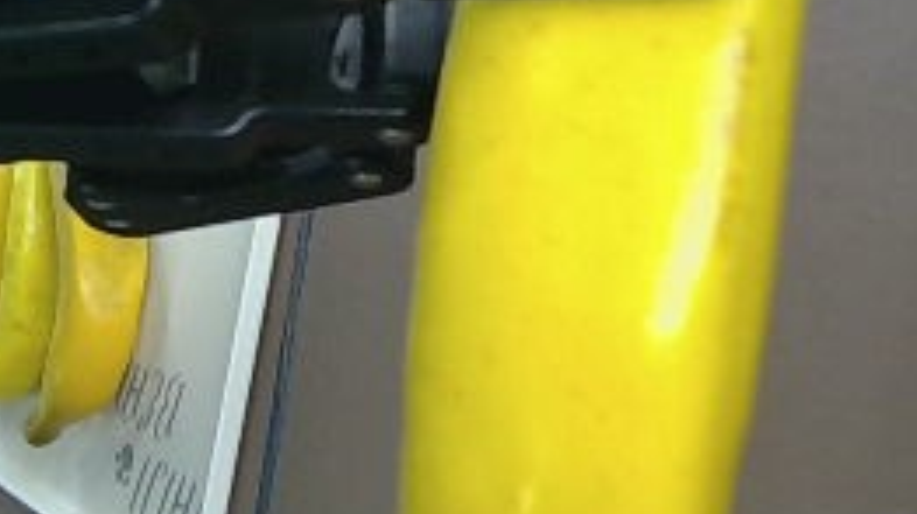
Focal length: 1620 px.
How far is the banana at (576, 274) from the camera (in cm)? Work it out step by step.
Physical span ≈ 4.3 cm
Endpoints: (421, 254), (769, 299)
Span in pixels = √((769 - 421)² + (299 - 254)²) = 351 px
Depth = focal length × physical span / span in pixels = 1620 × 4.3 / 351 = 19.8 cm
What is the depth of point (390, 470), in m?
0.56
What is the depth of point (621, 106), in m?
0.19
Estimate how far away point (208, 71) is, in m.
0.23
